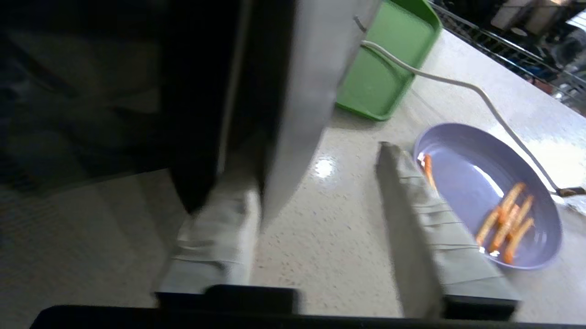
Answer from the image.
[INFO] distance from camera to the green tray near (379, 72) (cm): 41
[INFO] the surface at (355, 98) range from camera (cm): 37
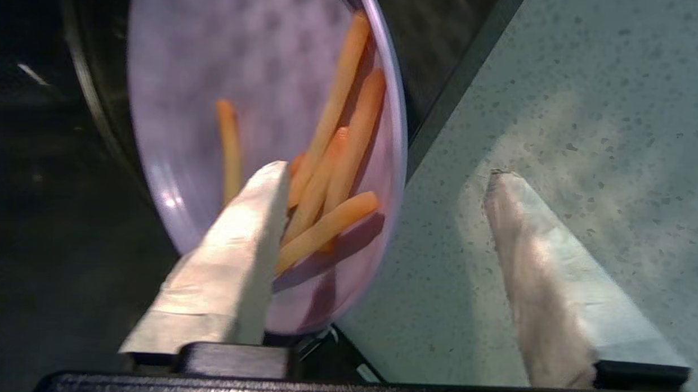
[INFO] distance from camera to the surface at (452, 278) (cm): 25
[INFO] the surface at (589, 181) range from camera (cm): 18
